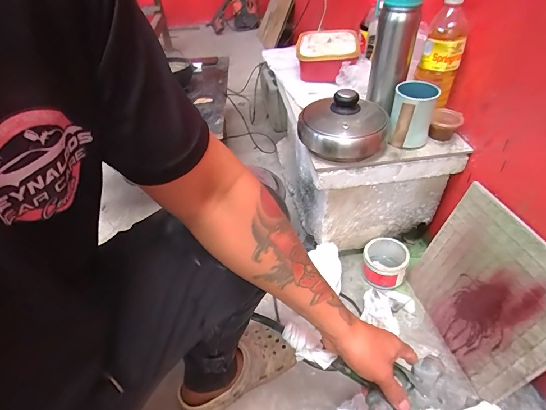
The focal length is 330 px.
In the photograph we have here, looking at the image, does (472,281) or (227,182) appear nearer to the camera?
(227,182)

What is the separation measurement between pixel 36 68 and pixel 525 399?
867mm

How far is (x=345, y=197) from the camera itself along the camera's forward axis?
0.731 metres

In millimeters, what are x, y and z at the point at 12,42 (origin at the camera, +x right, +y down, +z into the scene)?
(-136, -85, 173)

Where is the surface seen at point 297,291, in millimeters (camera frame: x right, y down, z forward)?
(27, 95, 362)

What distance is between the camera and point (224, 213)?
0.318m

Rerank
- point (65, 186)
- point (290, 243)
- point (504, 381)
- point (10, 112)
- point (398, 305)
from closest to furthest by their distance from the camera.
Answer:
point (10, 112), point (65, 186), point (290, 243), point (504, 381), point (398, 305)

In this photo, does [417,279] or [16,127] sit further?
[417,279]

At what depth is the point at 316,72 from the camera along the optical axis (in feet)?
2.879

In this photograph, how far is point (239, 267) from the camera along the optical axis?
0.348 metres

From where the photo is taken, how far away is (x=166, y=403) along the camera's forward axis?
63.7cm

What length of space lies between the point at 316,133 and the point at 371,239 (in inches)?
13.86

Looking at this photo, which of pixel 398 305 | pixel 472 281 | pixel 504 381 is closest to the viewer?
pixel 504 381

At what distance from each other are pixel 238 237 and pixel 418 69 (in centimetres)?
56.9

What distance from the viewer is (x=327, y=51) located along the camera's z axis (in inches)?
33.56

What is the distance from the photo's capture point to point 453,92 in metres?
0.752

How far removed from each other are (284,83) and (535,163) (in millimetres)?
588

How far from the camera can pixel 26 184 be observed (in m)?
0.204

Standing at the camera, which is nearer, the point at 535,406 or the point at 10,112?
the point at 10,112

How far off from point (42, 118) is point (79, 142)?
0.041 metres

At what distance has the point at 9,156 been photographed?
7.50 inches

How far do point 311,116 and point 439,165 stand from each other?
280 mm

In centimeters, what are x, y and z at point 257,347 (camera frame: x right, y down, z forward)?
(-3.1, 28.9, 67.1)
